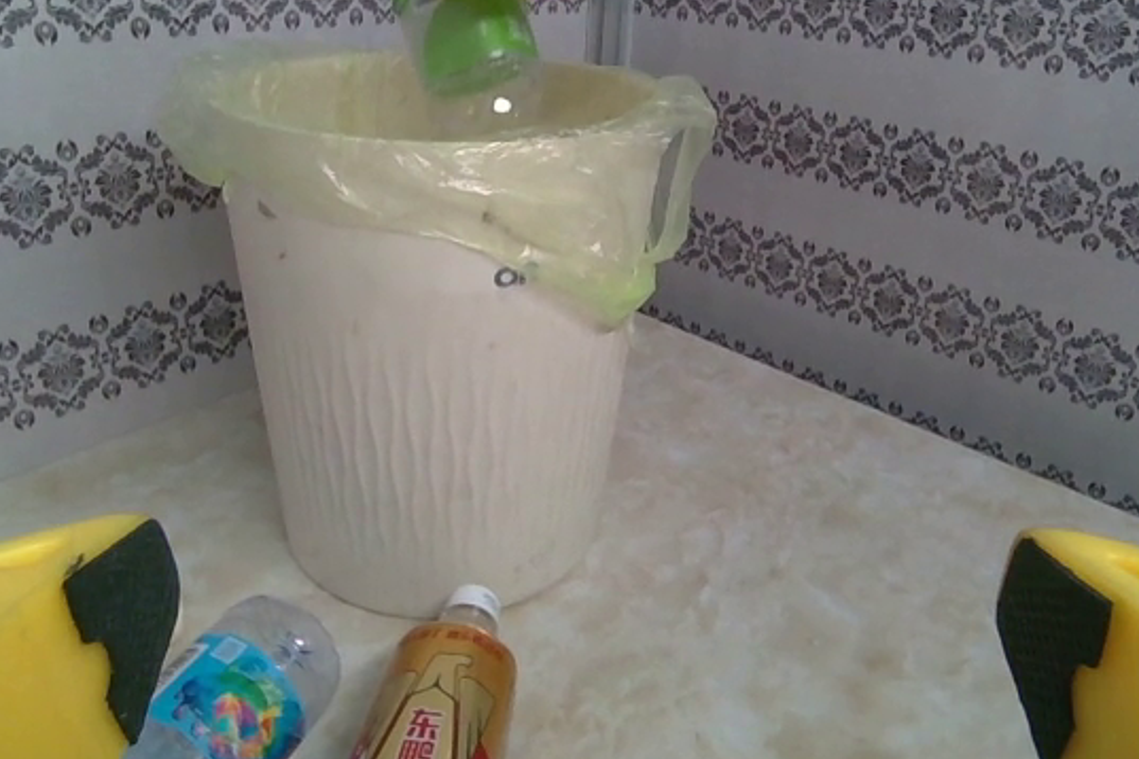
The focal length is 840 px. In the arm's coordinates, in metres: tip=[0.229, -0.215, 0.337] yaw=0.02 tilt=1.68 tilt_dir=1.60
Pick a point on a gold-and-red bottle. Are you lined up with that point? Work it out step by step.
Gold-and-red bottle: at (446, 698)
Spot straight below the gripper: below the picture
Offset right in the picture ≈ -0.046 m
Offset up in the picture ≈ 0.207 m
Picture right, in the arm's axes = (cos(yaw), sin(yaw)) = (cos(0.02), sin(0.02)) = (1.000, 0.020)
Picture up, in the arm's axes = (-sin(yaw), cos(yaw)) = (-0.020, 1.000)
Move = offset right × picture right + offset up × picture up = -0.046 × (1.000, 0.020) + 0.207 × (-0.020, 1.000) = (-0.050, 0.206) m
Goal = tip + move = (0.229, -0.215) + (-0.050, 0.206) = (0.179, -0.009) m
Distance to move = √((-0.050)² + 0.206²) = 0.212 m
Lined up (within 0.02 m)? 0.212 ≥ 0.02, so no
